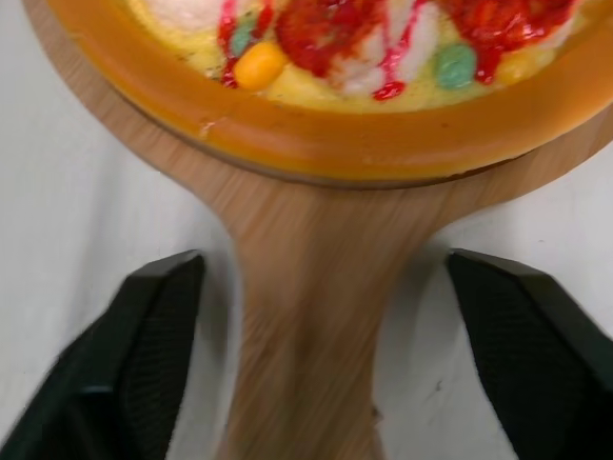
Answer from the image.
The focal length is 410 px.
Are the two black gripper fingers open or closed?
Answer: They are open, with a wide gap between them.
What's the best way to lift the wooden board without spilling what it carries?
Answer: Grip the handle and keep it level
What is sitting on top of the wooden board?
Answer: A pizza-like item with an orange-brown rim
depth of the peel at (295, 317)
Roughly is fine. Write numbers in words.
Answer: nine centimetres
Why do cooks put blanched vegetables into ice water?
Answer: To stop them cooking further
